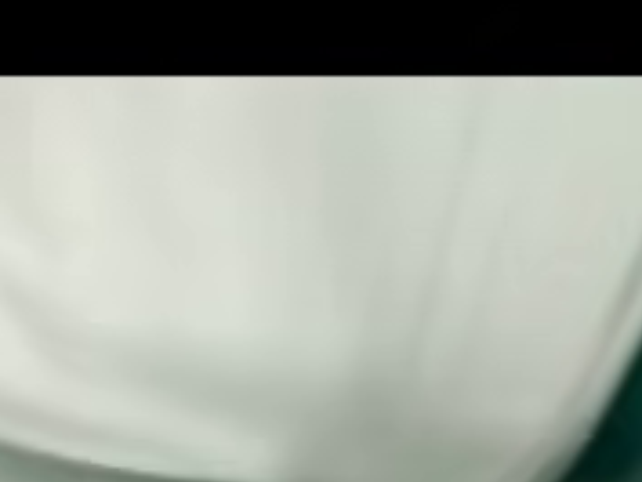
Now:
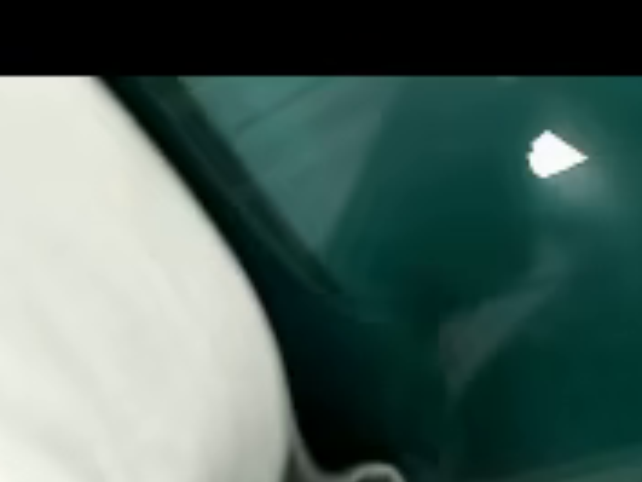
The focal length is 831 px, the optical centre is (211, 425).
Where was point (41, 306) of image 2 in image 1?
out of view
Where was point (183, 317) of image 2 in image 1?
out of view
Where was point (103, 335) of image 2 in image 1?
out of view
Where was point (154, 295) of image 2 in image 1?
out of view
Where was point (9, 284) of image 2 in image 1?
out of view
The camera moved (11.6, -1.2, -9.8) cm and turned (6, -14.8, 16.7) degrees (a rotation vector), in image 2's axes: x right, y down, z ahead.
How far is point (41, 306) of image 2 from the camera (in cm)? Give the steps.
Same point in image 1: out of view, so can't triangulate
Depth by eye ≈ 16.3 cm
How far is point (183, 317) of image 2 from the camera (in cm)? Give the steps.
Same point in image 1: out of view, so can't triangulate
Depth by eye ≈ 15.0 cm
